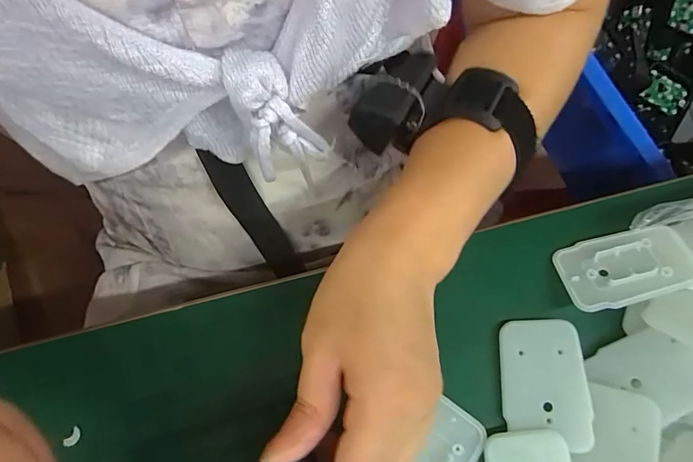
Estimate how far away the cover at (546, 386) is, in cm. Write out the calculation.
Edges: (570, 322), (570, 452)
Physical span ≈ 7.0 cm
Span in pixels = 452 - 322 = 130 px
Focal length ≈ 410 px
Distance from the camera = focal length × physical span / span in pixels = 410 × 7.0 / 130 = 22.1 cm
